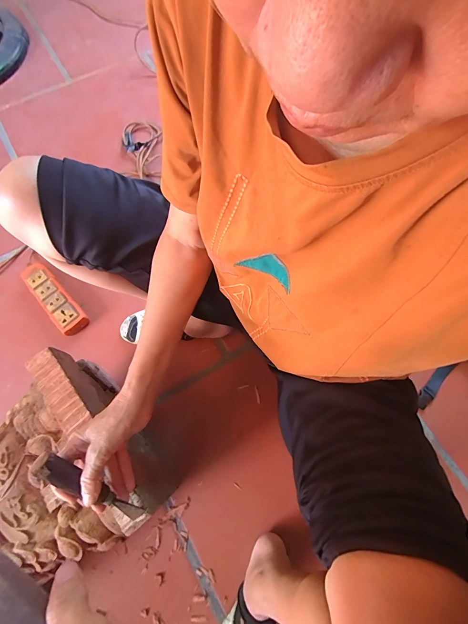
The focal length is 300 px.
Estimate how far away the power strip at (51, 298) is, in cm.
71.1
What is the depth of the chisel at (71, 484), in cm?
36.1
